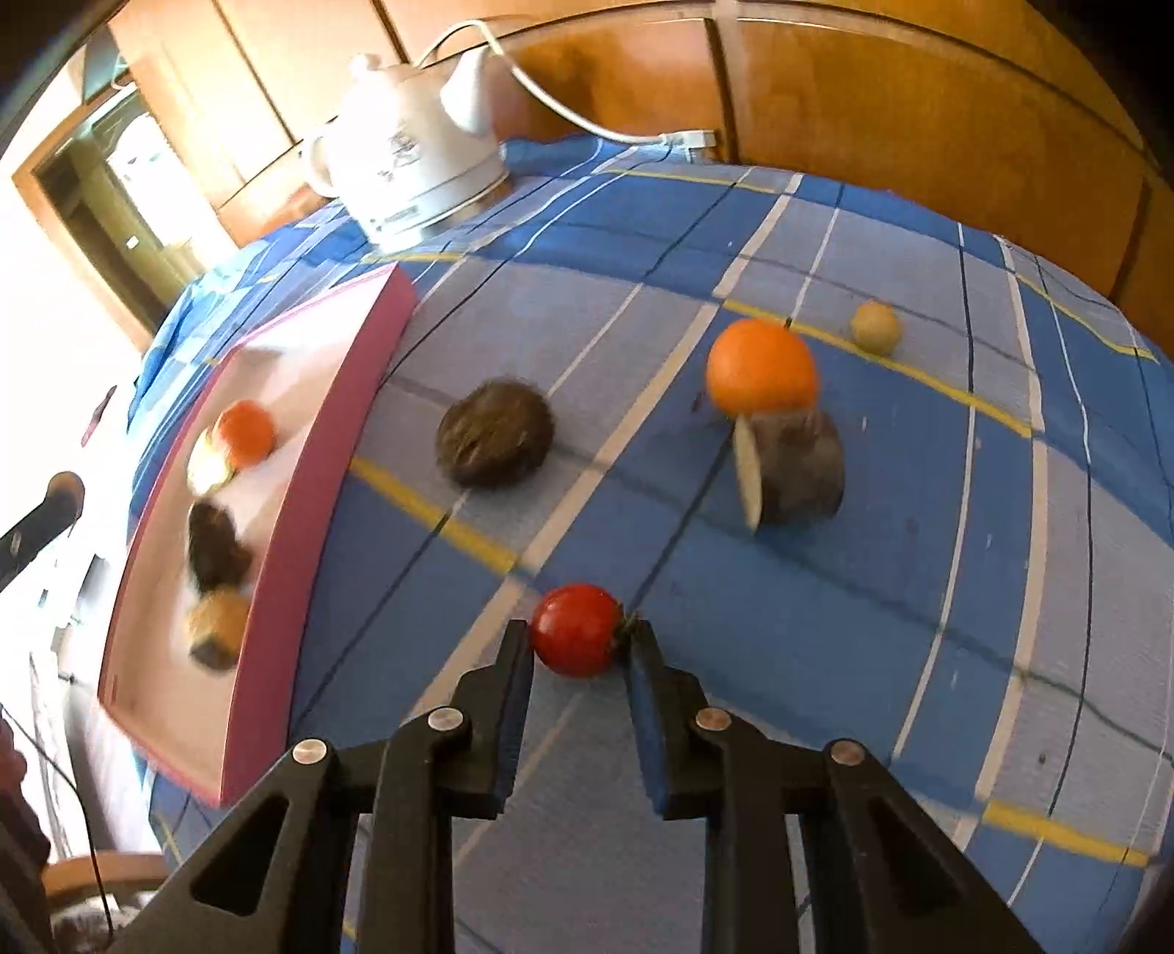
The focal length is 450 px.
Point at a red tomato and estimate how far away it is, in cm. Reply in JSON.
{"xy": [577, 630], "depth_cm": 11.0}
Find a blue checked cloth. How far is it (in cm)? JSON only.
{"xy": [918, 661], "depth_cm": 10.4}
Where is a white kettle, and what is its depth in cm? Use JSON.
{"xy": [408, 166], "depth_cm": 25.9}
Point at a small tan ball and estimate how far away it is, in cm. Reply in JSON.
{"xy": [875, 327], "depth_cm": 15.0}
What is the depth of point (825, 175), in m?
0.259
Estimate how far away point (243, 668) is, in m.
0.119
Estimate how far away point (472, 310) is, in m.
0.231
